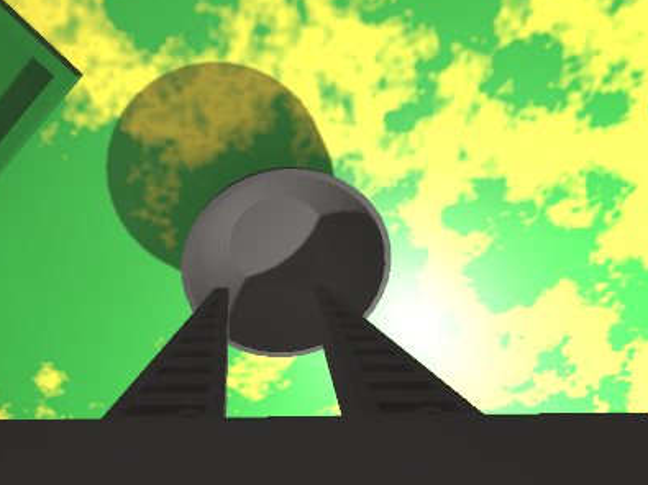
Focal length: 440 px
Prompt: Ranking the spot at pixel x=552, y=338 and the bowl seen at x=286, y=256 by distance from the camera, which comes out farther?
Response: The spot at pixel x=552, y=338

Prompt: How much extra depth does the spot at pixel x=591, y=233 have over the spot at pixel x=48, y=79? A rough figure will do.
Response: Roughly 4 in

Prompt: distance camera the spot at pixel x=463, y=231
A rough figure will do.
Response: Roughly 10 in

Prompt: please estimate depth for the spot at pixel x=358, y=243
A rough figure will do.
Response: Roughly 9 in

Prompt: Q: distance between the bowl seen at x=286, y=256 and the spot at pixel x=591, y=233? A rough figure will do.
Response: Roughly 7 in

Prompt: From the spot at pixel x=552, y=338, how far is the spot at pixel x=333, y=225? A rough figure will do.
Response: Roughly 7 in

